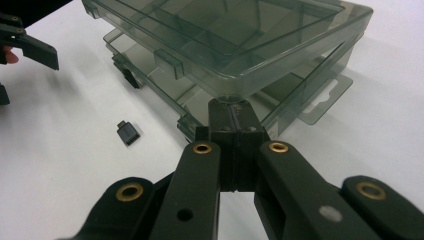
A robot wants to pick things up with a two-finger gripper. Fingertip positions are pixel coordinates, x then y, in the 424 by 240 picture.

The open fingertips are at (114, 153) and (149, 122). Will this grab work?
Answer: Yes

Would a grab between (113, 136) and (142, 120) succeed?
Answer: Yes

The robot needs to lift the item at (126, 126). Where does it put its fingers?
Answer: [[111, 145], [145, 119]]

